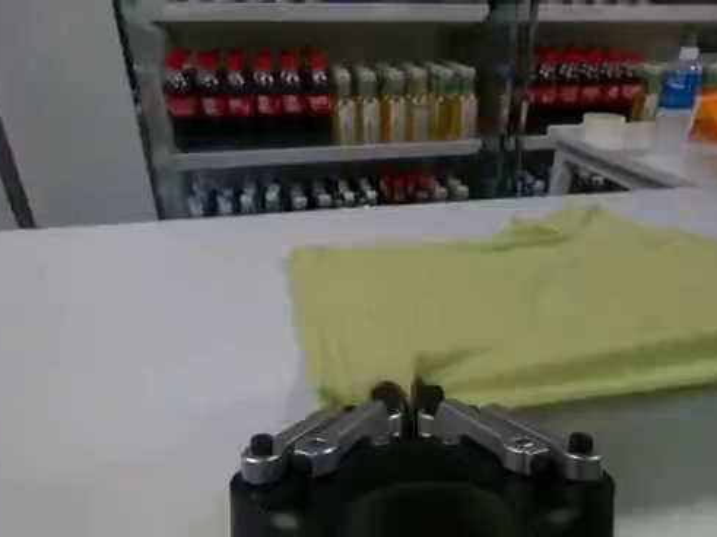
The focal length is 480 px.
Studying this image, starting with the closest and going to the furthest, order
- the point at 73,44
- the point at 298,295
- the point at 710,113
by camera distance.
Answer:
1. the point at 298,295
2. the point at 710,113
3. the point at 73,44

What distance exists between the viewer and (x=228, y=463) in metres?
0.30

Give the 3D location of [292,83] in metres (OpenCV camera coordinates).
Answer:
(-0.172, -0.488, 1.275)

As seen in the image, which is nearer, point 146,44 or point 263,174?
point 146,44

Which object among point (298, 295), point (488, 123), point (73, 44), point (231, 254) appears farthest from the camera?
point (73, 44)

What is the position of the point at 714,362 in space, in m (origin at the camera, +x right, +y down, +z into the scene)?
(0.264, 0.070, 0.346)

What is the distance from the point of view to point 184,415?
33.6 cm

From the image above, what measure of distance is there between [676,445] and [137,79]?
4.003 feet

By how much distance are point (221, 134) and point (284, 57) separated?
265 mm

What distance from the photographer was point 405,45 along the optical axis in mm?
1588

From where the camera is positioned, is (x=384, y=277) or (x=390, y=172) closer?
(x=384, y=277)

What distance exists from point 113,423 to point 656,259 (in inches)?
21.33

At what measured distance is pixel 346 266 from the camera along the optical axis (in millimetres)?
512

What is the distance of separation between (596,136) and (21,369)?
3.985 feet

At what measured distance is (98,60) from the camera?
5.554 feet

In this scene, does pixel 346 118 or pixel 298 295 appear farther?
pixel 346 118

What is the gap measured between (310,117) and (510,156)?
570 millimetres

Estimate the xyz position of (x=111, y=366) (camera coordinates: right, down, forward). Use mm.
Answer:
(-195, 78, 384)

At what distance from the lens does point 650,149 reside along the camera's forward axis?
1013 millimetres

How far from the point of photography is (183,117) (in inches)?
49.92

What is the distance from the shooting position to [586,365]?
1.088 feet

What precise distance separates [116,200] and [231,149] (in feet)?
2.83

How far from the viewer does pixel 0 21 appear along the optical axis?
1.61m
